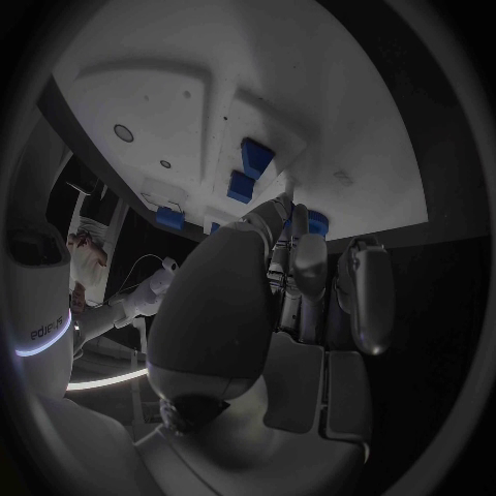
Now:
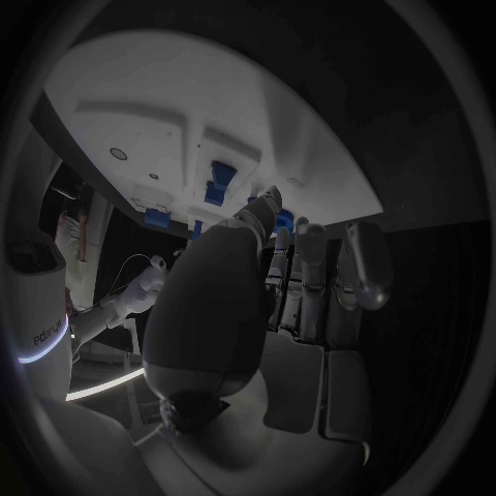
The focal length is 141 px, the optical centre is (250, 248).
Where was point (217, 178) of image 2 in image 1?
[250, 160]
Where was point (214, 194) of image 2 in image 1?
[242, 187]
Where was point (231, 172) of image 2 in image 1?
[269, 154]
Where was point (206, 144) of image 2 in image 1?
[236, 112]
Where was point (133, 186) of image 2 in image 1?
[144, 179]
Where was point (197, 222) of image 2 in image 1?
[214, 225]
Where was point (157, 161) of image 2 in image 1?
[169, 141]
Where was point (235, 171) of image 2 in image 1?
[272, 153]
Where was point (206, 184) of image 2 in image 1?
[230, 174]
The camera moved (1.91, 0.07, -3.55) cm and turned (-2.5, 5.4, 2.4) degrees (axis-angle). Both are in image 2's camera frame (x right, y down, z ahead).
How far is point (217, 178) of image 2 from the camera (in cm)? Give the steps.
Match in image 1: (250, 160)
Lens distortion: too large to triangulate
Depth ≈ 11.8 cm
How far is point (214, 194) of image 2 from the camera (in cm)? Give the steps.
Match in image 1: (242, 187)
Lens distortion: too large to triangulate
Depth ≈ 15.4 cm
